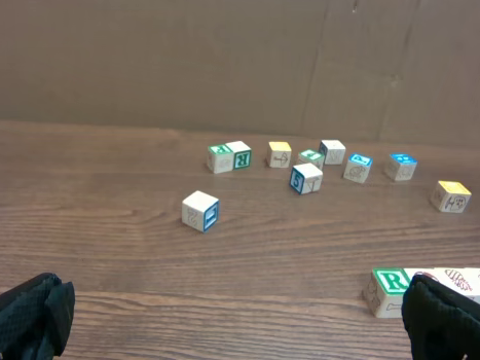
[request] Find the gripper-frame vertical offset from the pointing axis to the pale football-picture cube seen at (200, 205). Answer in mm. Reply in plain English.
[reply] In the gripper's own frame, the vertical correction needed to align with the pale football-picture cube seen at (200, 205) is 118 mm down.
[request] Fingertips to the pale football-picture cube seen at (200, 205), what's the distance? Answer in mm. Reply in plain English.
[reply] The distance from the fingertips to the pale football-picture cube seen at (200, 205) is 273 mm.
